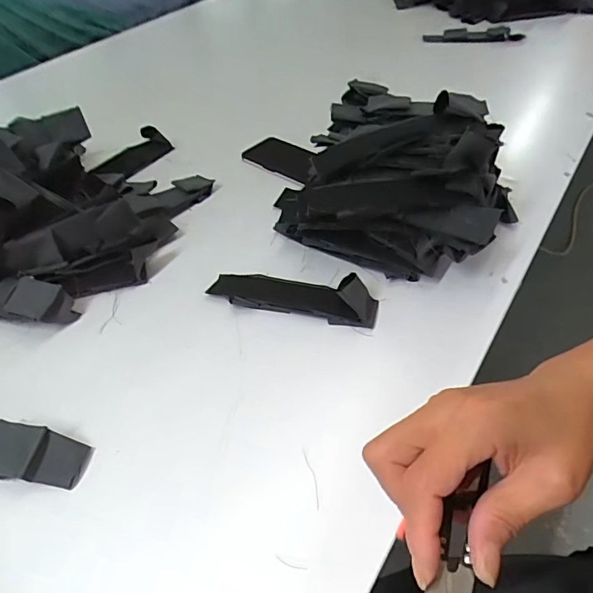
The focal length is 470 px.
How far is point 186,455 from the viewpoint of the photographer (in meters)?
0.436

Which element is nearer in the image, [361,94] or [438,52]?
[361,94]

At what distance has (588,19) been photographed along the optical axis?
112.0 centimetres

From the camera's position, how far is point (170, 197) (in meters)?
0.723

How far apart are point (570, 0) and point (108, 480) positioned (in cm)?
139.8

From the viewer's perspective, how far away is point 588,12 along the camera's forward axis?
44.40 inches

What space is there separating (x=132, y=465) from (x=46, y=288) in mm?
250

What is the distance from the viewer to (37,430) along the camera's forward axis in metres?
0.429

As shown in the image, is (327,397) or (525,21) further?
(525,21)

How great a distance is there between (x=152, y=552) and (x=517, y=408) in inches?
12.29

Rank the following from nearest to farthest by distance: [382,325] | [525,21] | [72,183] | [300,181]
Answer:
[382,325] → [72,183] → [300,181] → [525,21]

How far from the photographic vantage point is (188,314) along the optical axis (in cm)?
56.1

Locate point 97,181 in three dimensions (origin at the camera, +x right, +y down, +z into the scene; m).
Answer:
(-0.297, -0.171, 0.704)

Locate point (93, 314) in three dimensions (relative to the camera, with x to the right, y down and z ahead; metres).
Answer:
(-0.247, 0.022, 0.574)

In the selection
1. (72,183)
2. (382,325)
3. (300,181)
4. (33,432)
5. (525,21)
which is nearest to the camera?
(33,432)

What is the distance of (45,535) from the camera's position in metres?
0.387

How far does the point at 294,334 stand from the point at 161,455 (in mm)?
183

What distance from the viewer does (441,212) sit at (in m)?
0.528

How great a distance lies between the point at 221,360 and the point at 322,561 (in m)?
0.222

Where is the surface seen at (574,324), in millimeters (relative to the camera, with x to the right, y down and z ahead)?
(1074, 107, 1823)

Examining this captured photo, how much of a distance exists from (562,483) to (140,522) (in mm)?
329

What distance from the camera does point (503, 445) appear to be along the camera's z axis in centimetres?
20.1
